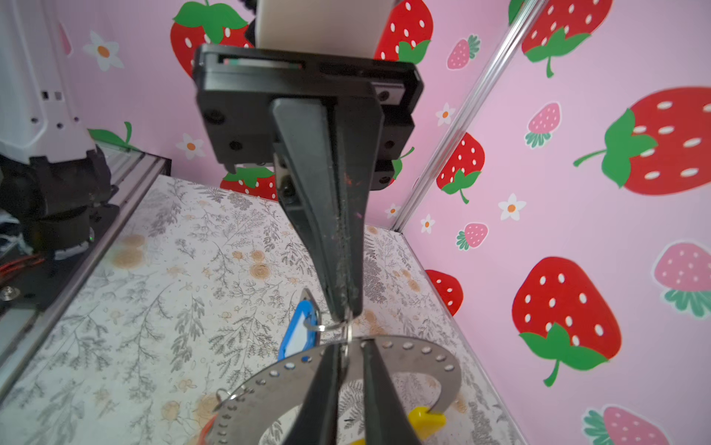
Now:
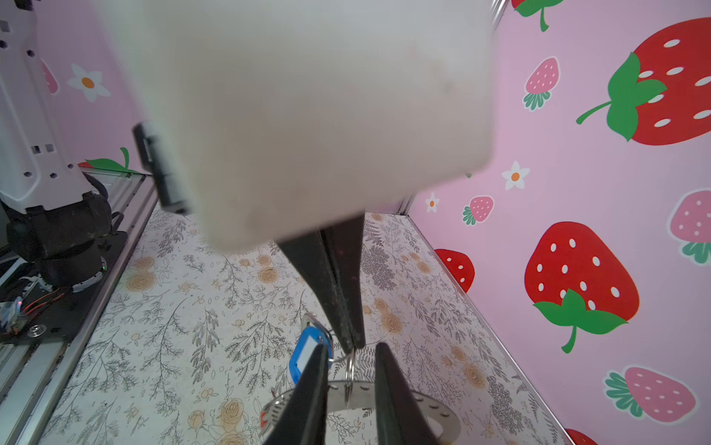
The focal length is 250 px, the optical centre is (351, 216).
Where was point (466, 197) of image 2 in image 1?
[461, 222]
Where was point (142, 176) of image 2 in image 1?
[142, 153]
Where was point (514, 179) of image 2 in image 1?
[509, 210]
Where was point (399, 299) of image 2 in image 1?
[388, 314]
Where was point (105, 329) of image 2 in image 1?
[84, 302]
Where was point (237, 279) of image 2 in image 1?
[228, 271]
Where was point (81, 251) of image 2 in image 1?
[71, 217]
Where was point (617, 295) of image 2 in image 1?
[600, 333]
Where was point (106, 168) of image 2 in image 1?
[106, 141]
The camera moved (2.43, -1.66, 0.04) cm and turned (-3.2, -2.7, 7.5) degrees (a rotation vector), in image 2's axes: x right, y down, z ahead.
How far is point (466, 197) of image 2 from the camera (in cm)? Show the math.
Match in image 1: (461, 222)
Lens distortion: small
Without the rotation = (461, 222) rotated by (3.2, 2.7, -7.5) degrees = (474, 193)
Parallax in x = 474 − 466 = 8 px, too small to triangulate
Depth by eye ≈ 69.6 cm
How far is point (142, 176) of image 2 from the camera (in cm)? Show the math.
Match in image 1: (142, 153)
Lens distortion: small
Without the rotation = (142, 153) rotated by (3.2, 2.7, -7.5) degrees = (152, 167)
Parallax in x = 152 − 142 = 10 px
Pixels from centre = 152 − 351 = -199 px
Depth = (focal length × move right − pixels from centre × move ahead) / parallax = (250 × 2.43 − (-199) × 0.04) / 10 = (607.5 − (-7.96)) / 10 = 615.46 / 10 = 61.5 cm
